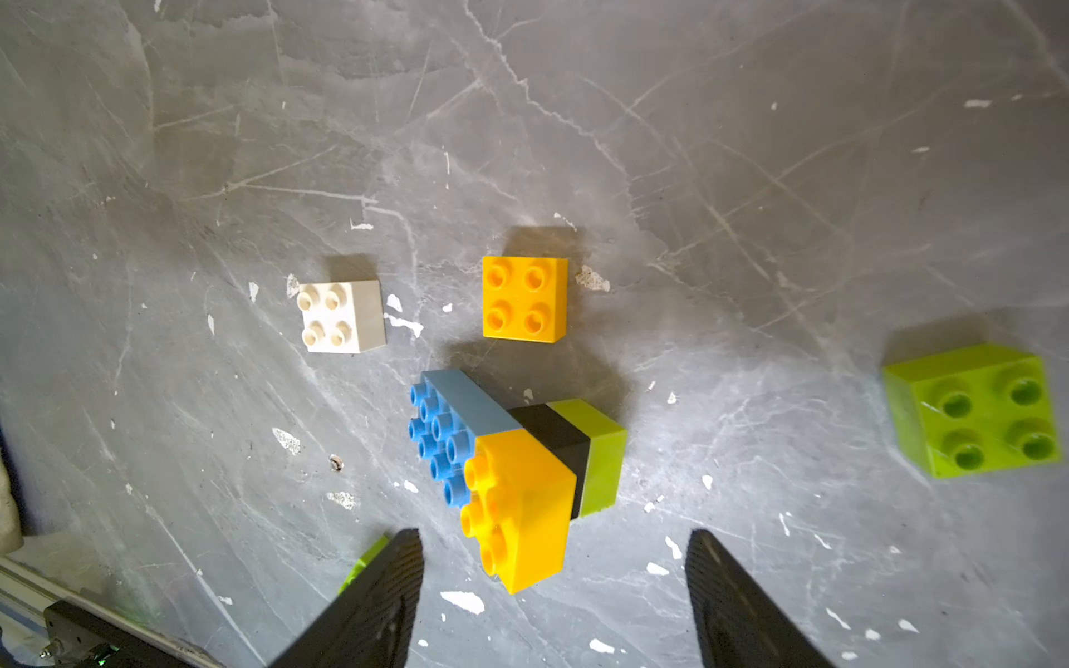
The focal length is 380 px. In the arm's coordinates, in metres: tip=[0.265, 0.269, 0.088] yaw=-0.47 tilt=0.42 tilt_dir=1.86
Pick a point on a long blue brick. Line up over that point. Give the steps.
Long blue brick: pixel (458, 416)
Going straight down, the gripper lands at: (571, 498)
Error right in the image ~ -0.045 m
Error up in the image ~ 0.015 m
Image right, in the arm's axes = (cos(yaw), sin(yaw)) = (cos(-0.47), sin(-0.47)) = (0.892, -0.453)
Image up, in the arm's axes = (-sin(yaw), cos(yaw)) = (0.453, 0.892)
Move = error right * image right + error up * image up = -0.045 * (0.892, -0.453) + 0.015 * (0.453, 0.892) = (-0.033, 0.034) m
Target = tip + move = (0.265, 0.269) + (-0.033, 0.034) = (0.232, 0.303) m
Length of the move = sqrt((-0.033)**2 + 0.034**2) = 0.047 m
Lined up before moving (within 0.02 m)? 0.047 >= 0.02, so no
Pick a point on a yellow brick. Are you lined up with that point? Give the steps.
Yellow brick: pixel (518, 513)
Going straight down, the gripper lands at: (571, 498)
Error right in the image ~ -0.012 m
Error up in the image ~ -0.001 m
Image right, in the arm's axes = (cos(yaw), sin(yaw)) = (cos(-0.47), sin(-0.47)) = (0.892, -0.453)
Image up, in the arm's axes = (-sin(yaw), cos(yaw)) = (0.453, 0.892)
Move = error right * image right + error up * image up = -0.012 * (0.892, -0.453) + (-0.001) * (0.453, 0.892) = (-0.011, 0.005) m
Target = tip + move = (0.265, 0.269) + (-0.011, 0.005) = (0.254, 0.274) m
Length of the move = sqrt((-0.011)**2 + 0.005**2) = 0.012 m
Lined up (within 0.02 m)? 0.012 < 0.02, so yes
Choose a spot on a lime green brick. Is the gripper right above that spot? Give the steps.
Lime green brick: pixel (970, 399)
Going straight down, the gripper lands at: (571, 498)
Error right in the image ~ 0.116 m
Error up in the image ~ 0.030 m
Image right, in the arm's axes = (cos(yaw), sin(yaw)) = (cos(-0.47), sin(-0.47)) = (0.892, -0.453)
Image up, in the arm's axes = (-sin(yaw), cos(yaw)) = (0.453, 0.892)
Move = error right * image right + error up * image up = 0.116 * (0.892, -0.453) + 0.030 * (0.453, 0.892) = (0.117, -0.026) m
Target = tip + move = (0.265, 0.269) + (0.117, -0.026) = (0.382, 0.243) m
Length of the move = sqrt(0.117**2 + (-0.026)**2) = 0.120 m
Lined up (within 0.02 m)? 0.120 >= 0.02, so no
